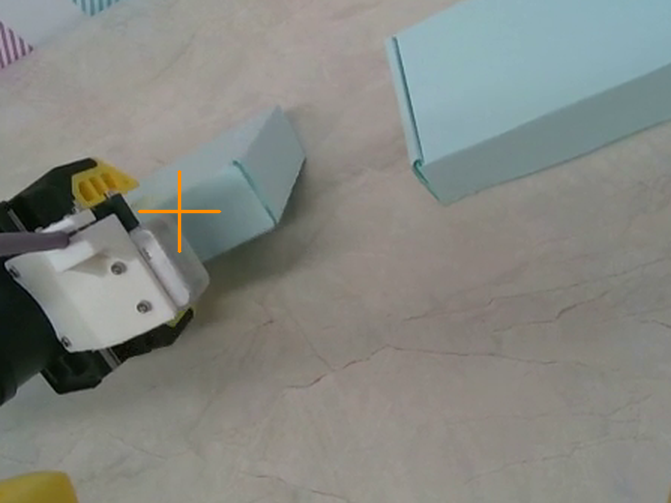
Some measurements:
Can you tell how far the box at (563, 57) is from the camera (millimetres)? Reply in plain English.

Looks like 291 millimetres.

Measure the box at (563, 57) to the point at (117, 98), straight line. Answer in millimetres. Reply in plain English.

About 427 millimetres apart.

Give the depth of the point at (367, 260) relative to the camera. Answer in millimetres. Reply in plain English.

351 millimetres, roughly.

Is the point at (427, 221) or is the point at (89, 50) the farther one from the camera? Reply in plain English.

That's the point at (89, 50).

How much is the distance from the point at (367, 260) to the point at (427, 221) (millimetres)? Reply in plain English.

The distance is about 42 millimetres.

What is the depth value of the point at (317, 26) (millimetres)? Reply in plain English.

Approximately 467 millimetres.

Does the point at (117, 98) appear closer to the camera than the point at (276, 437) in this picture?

Nope.

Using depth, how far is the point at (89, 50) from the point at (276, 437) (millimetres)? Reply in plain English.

They're about 498 millimetres apart.

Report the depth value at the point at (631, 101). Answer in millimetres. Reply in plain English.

It's about 280 millimetres away.

